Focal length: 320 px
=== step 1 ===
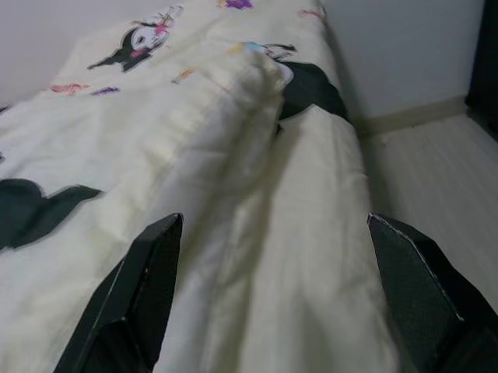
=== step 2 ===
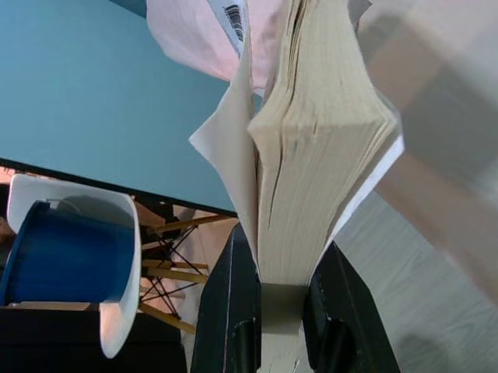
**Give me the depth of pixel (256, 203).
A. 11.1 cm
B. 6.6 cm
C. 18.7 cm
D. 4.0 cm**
B

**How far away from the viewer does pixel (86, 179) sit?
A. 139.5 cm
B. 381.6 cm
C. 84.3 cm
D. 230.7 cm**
C

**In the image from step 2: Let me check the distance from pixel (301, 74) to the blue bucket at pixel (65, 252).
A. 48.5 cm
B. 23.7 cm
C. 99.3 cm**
C

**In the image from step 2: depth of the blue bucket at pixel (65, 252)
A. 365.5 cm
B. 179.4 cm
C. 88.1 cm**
C

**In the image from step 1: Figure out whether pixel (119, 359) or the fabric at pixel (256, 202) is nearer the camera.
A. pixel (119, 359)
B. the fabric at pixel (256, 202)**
A

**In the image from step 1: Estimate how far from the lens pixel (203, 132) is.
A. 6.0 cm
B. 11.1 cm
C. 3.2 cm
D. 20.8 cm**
D

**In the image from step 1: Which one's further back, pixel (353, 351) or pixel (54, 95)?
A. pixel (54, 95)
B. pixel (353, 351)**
A

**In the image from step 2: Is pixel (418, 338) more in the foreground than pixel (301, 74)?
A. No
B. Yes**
A

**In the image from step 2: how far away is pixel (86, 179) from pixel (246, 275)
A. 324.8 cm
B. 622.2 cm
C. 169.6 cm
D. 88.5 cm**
D

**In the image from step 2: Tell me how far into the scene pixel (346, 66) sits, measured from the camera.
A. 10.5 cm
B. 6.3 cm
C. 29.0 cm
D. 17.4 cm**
B

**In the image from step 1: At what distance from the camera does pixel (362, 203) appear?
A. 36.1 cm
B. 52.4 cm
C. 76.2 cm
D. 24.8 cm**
D

